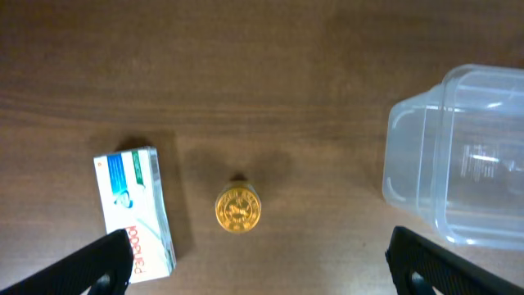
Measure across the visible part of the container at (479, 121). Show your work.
Actual span ≈ 12.7 cm
Edge pixels: (453, 70), (453, 242)
Span in pixels = 242 - 70 = 172 px
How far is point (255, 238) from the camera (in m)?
0.280
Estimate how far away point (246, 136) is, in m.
0.281
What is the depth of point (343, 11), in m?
0.291
